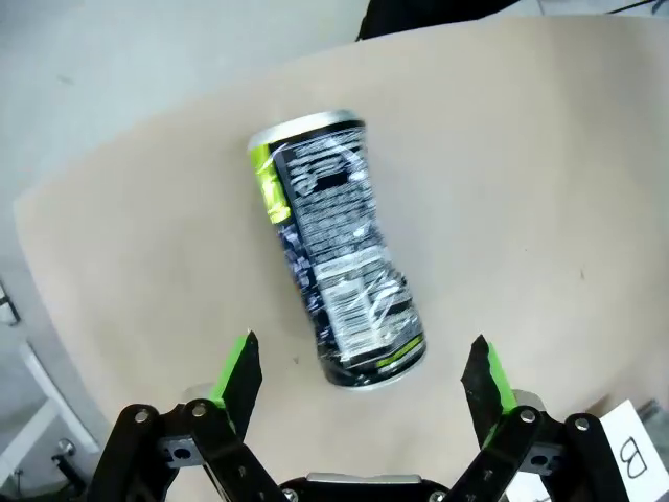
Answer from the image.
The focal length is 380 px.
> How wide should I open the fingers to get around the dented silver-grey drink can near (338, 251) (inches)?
Approx. 1.5 inches.
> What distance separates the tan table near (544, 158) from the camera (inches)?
Approx. 7.7 inches.
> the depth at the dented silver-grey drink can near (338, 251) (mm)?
Approx. 146 millimeters.
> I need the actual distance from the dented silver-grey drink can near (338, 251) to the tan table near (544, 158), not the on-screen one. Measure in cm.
Approx. 14.4 centimeters.
